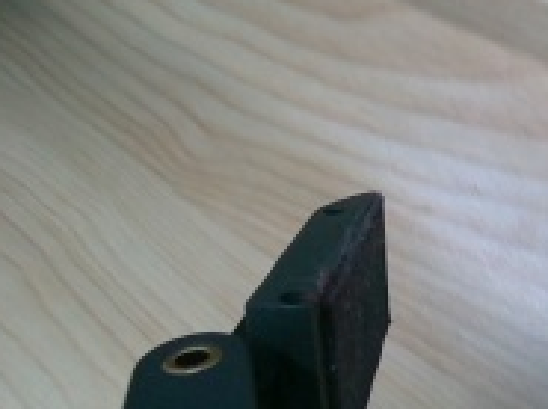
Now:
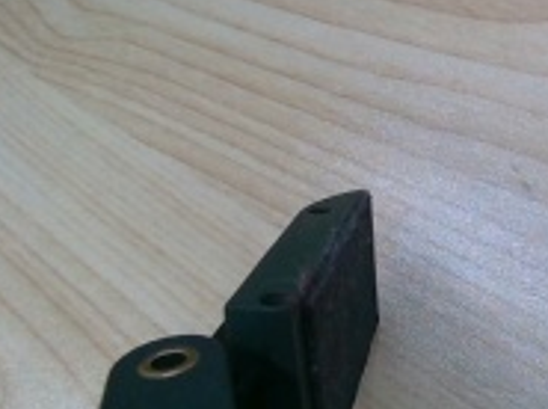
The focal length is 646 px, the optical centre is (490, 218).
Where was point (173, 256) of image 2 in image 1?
hidden
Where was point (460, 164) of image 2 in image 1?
[518, 270]
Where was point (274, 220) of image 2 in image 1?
hidden
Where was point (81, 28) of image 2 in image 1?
[210, 151]
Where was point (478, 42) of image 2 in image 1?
[533, 159]
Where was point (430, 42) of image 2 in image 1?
[493, 160]
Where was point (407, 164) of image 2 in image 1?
[474, 270]
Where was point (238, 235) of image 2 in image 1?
hidden
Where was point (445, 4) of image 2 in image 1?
[506, 124]
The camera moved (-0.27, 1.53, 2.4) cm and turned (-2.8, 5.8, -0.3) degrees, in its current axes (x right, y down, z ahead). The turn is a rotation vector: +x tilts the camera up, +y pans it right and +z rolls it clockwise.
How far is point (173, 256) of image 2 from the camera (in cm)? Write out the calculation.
In image 1: hidden, so can't triangulate
Estimated depth ≈ 11.5 cm
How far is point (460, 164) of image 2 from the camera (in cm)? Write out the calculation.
In image 1: (518, 270)
Lens distortion: small
With the camera's turn undone = (518, 270) rotated by (2.8, -5.8, 0.3) degrees = (452, 238)
Disparity in y = 238 − 164 = 74 px
Pixels from centre = 238 − 218 = 20 px
Depth = (focal length × move down − pixels from centre × move ahead) ÷ disparity = (646 × 1.53 − 20 × 2.4) ÷ 74 = (988.38 − 48) ÷ 74 = 940.38 ÷ 74 = 12.7 cm
